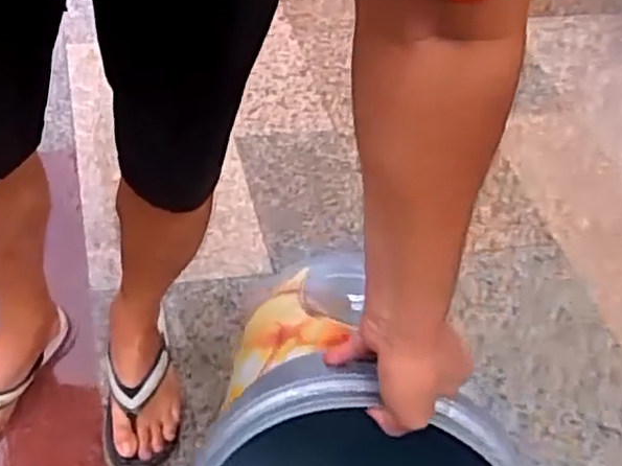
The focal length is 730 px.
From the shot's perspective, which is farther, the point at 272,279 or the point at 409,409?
the point at 272,279

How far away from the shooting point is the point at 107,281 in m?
1.166

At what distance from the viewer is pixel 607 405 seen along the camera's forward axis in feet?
3.988

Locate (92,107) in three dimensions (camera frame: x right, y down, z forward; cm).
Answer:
(-41.7, -23.9, 133.5)

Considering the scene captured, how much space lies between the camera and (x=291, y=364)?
2.379 ft

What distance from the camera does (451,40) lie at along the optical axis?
16.66 inches

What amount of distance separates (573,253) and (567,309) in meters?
0.140

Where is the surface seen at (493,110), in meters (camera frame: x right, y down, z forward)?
(0.104, -0.075, 0.465)

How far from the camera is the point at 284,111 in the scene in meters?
1.436

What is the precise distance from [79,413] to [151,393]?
0.106m

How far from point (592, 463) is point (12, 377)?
802 mm

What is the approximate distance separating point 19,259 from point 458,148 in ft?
1.895

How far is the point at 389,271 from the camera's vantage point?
55.5 centimetres

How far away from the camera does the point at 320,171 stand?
1.369 m

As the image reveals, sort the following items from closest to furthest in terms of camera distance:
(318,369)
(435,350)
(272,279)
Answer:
(435,350)
(318,369)
(272,279)

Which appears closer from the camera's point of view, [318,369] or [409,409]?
[409,409]

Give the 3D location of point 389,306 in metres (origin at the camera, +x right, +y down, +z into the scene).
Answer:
(0.051, 0.051, 0.567)

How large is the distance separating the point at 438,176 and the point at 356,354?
0.225m

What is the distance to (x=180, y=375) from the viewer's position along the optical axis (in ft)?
3.503

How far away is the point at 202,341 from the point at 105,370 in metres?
0.157

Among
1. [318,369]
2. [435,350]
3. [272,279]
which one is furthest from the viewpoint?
[272,279]

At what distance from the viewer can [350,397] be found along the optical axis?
661 mm
